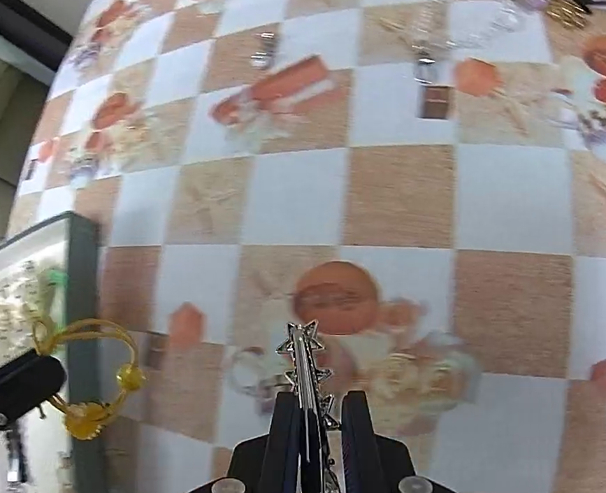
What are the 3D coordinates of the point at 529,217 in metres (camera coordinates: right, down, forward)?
(0.123, -0.019, 0.212)

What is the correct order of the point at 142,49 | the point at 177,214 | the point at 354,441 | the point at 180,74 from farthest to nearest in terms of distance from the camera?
1. the point at 142,49
2. the point at 180,74
3. the point at 177,214
4. the point at 354,441

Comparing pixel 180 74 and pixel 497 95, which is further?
pixel 180 74

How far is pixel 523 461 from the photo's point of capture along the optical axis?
17.8cm

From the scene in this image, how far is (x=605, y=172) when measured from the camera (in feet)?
0.654

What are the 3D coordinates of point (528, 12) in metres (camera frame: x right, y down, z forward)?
(0.155, -0.172, 0.242)

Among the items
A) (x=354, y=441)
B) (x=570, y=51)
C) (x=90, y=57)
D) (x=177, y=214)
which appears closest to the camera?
(x=354, y=441)

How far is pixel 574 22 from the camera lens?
0.226 m

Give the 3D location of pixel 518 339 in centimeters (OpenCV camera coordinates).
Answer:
(11.1, 4.5, 19.7)

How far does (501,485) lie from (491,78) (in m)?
0.239

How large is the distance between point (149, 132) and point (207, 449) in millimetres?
259

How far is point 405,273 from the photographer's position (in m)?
0.231

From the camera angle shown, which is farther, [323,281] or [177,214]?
[177,214]

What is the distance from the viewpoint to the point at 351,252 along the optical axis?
9.70 inches

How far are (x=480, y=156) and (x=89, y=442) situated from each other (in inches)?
13.07

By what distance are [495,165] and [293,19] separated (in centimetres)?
20.3

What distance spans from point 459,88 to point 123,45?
0.360 meters

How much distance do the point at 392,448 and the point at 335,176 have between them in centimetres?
19.8

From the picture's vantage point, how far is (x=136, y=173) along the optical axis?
340 mm

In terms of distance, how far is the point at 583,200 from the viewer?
0.201 metres

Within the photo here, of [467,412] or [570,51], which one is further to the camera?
[570,51]

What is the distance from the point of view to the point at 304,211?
10.46 inches

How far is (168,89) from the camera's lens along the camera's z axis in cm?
35.3
